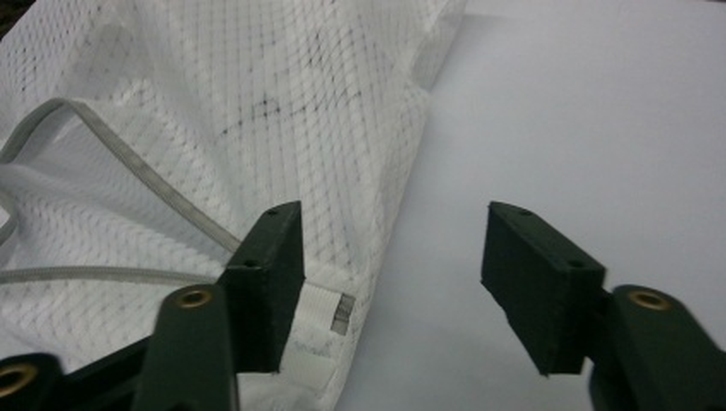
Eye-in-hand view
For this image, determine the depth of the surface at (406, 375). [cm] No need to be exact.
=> Around 13cm
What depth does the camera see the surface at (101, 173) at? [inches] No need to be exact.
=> Around 8in
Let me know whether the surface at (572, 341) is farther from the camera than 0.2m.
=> Nope
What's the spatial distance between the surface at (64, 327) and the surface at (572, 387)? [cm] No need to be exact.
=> Around 19cm
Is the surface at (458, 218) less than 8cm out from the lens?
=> Nope
